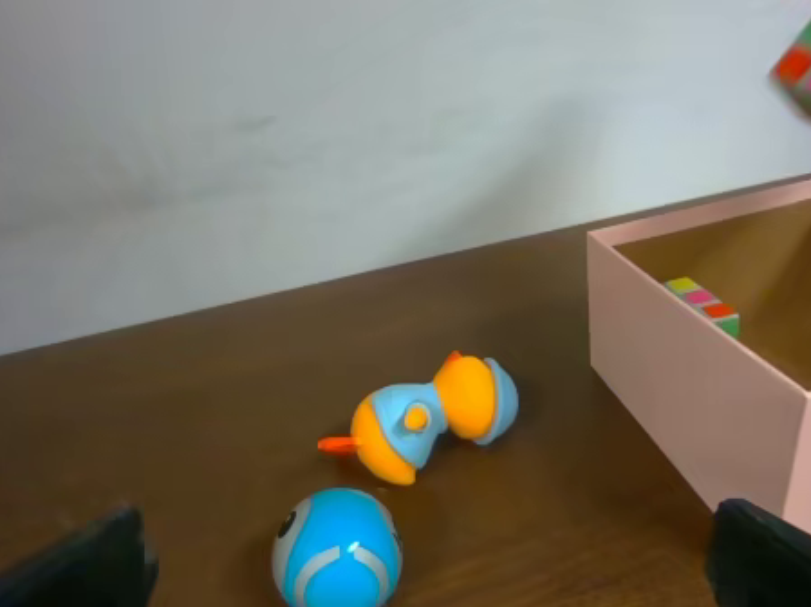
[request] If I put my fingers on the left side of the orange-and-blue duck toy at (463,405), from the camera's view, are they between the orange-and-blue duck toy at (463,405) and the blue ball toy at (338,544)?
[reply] yes
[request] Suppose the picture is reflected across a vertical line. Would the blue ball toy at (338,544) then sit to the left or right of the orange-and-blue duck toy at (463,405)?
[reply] right
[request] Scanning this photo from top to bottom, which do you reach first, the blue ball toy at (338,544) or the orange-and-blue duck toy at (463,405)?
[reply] the orange-and-blue duck toy
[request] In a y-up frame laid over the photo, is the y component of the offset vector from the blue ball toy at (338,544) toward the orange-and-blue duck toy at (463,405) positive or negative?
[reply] positive
